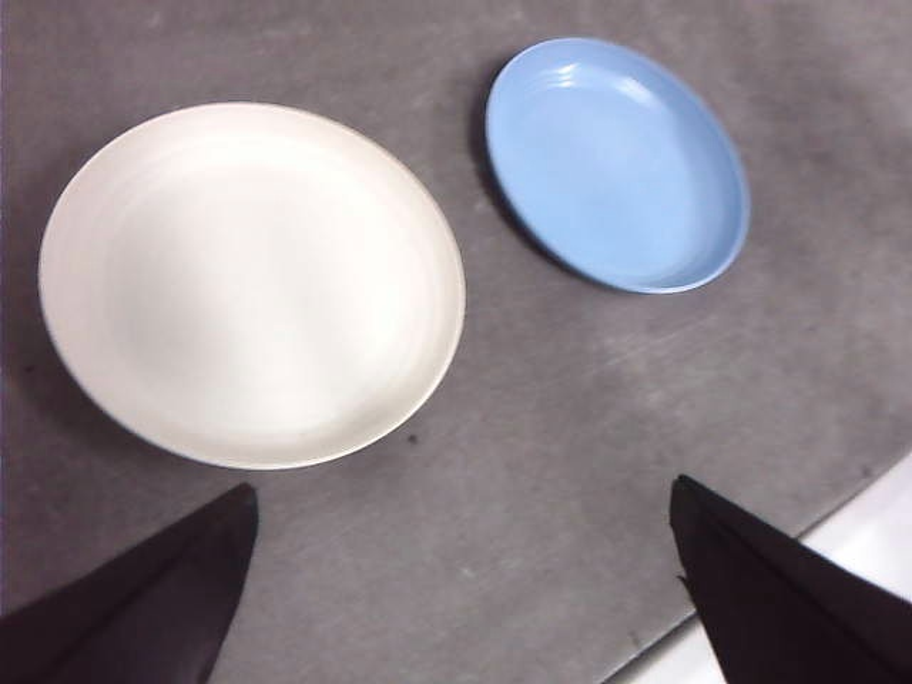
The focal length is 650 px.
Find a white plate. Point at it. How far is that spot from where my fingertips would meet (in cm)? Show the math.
Where the fingertips would meet: at (471, 498), depth ≈ 12.3 cm
White plate: at (251, 282), depth ≈ 34.6 cm
Forward = object depth − fingertip depth = 34.6 − 12.3 = 22.3 cm
Right of the fingertips ≈ -11.6 cm
Down from the fingertips ≈ -6.2 cm
Distance = √(forward² + right² + down²) = √(22.3² + (-11.6)² + (-6.2)²) = 25.9 cm
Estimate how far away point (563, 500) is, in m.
0.37
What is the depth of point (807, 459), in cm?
43.7
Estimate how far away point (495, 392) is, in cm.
37.7
